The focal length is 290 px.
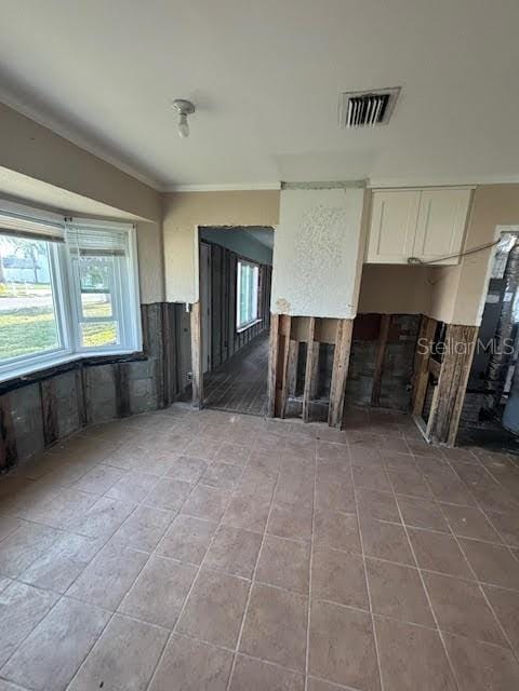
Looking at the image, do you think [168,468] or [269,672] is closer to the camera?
[269,672]

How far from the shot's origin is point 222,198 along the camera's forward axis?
2998 millimetres

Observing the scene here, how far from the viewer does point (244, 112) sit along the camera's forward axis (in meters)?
1.72

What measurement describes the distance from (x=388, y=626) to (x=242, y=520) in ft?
3.00

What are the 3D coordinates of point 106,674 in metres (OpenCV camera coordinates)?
(-0.61, 1.30, 1.15)

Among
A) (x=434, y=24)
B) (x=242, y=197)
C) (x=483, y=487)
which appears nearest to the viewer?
(x=434, y=24)

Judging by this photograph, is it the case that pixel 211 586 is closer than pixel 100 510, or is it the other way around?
pixel 211 586

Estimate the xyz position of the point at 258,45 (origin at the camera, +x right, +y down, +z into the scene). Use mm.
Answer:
(-2, -1281, 1235)

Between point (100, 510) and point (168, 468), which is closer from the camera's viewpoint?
point (100, 510)

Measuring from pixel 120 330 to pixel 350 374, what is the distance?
2.88m

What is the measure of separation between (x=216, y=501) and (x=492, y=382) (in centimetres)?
347

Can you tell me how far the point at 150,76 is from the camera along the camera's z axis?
1.45 meters

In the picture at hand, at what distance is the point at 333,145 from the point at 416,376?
8.98 ft

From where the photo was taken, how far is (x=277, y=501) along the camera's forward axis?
6.84ft

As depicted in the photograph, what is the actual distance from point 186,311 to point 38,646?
3013mm

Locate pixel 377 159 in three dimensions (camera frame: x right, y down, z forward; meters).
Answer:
(0.91, -1.43, 2.22)

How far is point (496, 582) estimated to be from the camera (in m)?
1.57

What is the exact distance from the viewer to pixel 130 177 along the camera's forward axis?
267 centimetres

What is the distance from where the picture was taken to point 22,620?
1309 mm

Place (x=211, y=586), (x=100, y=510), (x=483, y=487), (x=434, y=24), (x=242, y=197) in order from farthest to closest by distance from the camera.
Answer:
1. (x=242, y=197)
2. (x=483, y=487)
3. (x=100, y=510)
4. (x=211, y=586)
5. (x=434, y=24)

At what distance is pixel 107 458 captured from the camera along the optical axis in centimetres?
249

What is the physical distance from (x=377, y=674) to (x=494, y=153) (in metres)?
3.08

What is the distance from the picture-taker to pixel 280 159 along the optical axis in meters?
2.32
